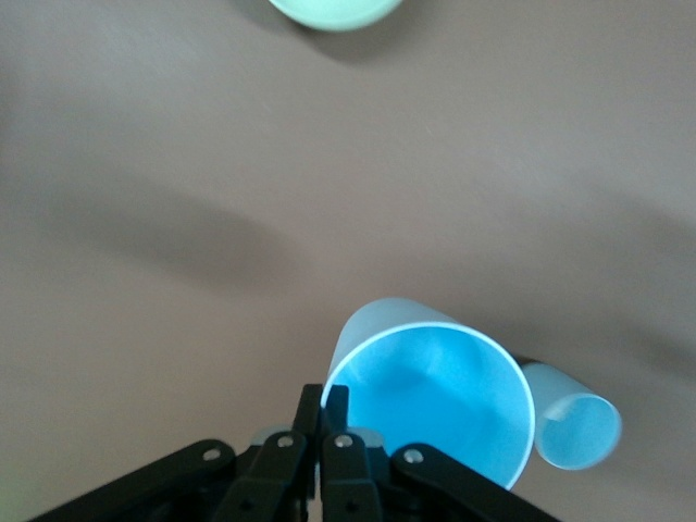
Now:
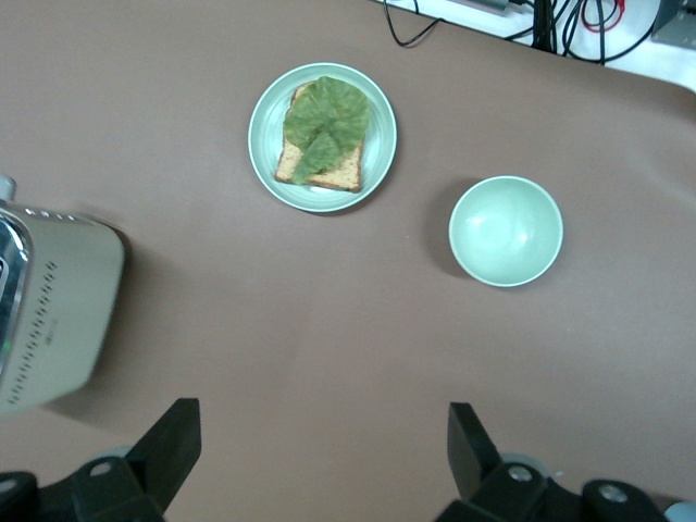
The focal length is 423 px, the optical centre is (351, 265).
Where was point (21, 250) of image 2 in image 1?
out of view
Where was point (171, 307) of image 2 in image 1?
out of view
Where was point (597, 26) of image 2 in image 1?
out of view
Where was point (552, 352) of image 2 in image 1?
[403, 163]
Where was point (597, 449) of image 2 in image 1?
[447, 300]
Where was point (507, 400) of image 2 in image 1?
[333, 230]
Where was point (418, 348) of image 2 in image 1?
[203, 144]
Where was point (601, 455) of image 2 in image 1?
[452, 307]
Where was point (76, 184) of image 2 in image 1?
out of view
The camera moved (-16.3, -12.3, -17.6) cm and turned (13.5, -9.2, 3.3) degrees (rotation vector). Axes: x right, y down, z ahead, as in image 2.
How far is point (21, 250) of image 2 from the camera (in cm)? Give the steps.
In image 1: out of view, so can't triangulate
Estimated depth ≈ 43.6 cm
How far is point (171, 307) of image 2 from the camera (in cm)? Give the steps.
In image 1: out of view, so can't triangulate
Estimated depth ≈ 60.6 cm
